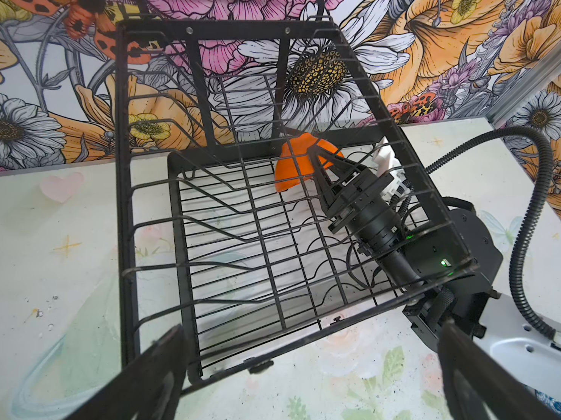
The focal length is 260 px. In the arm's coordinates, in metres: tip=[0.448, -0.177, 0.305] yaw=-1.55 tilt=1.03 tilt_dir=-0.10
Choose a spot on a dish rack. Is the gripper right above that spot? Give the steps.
Dish rack: at (251, 291)
Spot straight below the gripper: (267, 359)
Gap right in the image ≈ -0.029 m
Gap up in the image ≈ 0.079 m
Image right, in the arm's axes = (cos(yaw), sin(yaw)) = (cos(-1.55), sin(-1.55)) = (0.021, -1.000)
Image up, in the arm's axes = (-sin(yaw), cos(yaw)) = (1.000, 0.021)
Move = gap right · image right + gap up · image up = -0.029 · (0.021, -1.000) + 0.079 · (1.000, 0.021) = (0.078, 0.031) m
Target = tip + move = (0.448, -0.177) + (0.078, 0.031) = (0.526, -0.146) m
Length of the move = √(0.078² + 0.031²) = 0.084 m
Lined up (within 0.02 m)? 0.084 ≥ 0.02, so no
